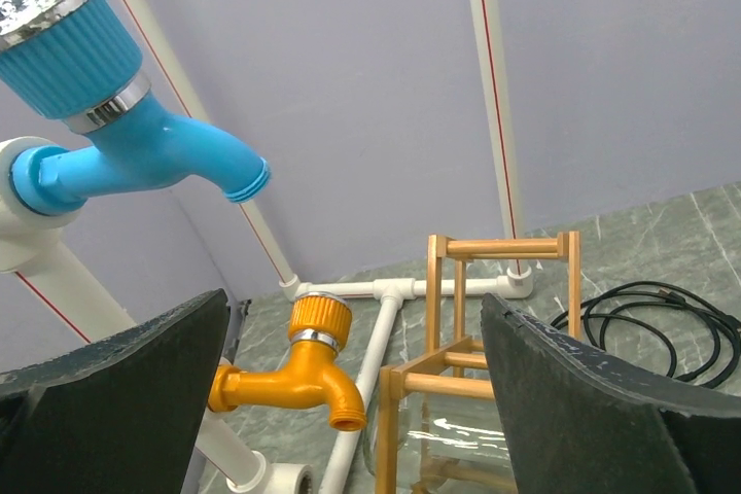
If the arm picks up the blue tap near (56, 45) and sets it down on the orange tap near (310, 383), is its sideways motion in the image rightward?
yes

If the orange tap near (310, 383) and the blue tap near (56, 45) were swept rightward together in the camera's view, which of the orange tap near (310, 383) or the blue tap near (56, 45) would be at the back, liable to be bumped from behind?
the blue tap

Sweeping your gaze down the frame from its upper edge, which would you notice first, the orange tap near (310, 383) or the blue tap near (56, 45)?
the blue tap

